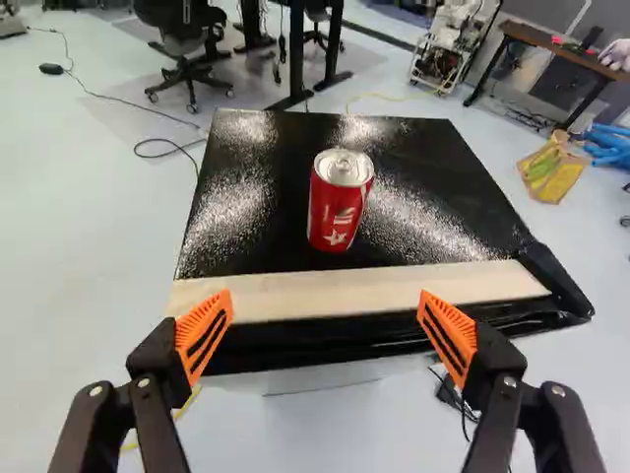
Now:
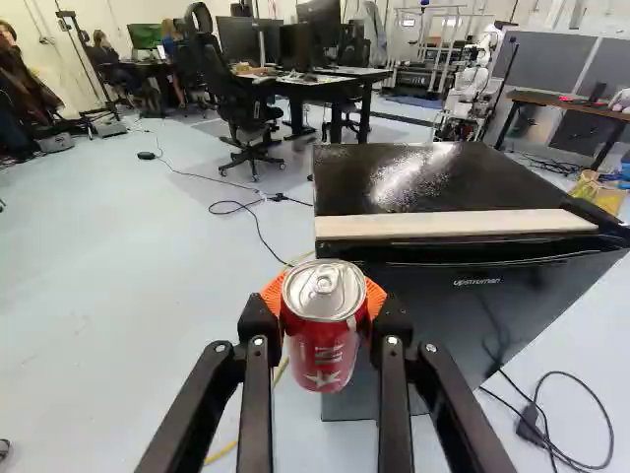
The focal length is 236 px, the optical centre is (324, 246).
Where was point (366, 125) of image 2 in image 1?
[337, 43]
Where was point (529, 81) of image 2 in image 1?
[525, 11]
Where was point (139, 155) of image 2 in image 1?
[41, 67]
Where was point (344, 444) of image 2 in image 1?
[280, 416]
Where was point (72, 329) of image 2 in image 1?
out of view
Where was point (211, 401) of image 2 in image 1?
on the gripper
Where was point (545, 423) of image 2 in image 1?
hidden
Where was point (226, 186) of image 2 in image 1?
[157, 118]
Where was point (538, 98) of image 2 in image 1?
[531, 35]
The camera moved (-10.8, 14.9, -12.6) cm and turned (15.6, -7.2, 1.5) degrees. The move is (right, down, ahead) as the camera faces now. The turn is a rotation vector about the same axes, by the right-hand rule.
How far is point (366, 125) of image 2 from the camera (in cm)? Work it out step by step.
Same point in image 1: (337, 43)
Lens distortion: small
Without the rotation = (337, 43) rotated by (-15.6, 7.2, -1.5) degrees = (359, 133)
Shift in y = 133 - 125 = 8 px, too small to triangulate
Depth ≈ 256.1 cm
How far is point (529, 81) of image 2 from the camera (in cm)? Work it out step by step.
Same point in image 1: (525, 11)
Lens distortion: too large to triangulate
Depth ≈ 254.4 cm
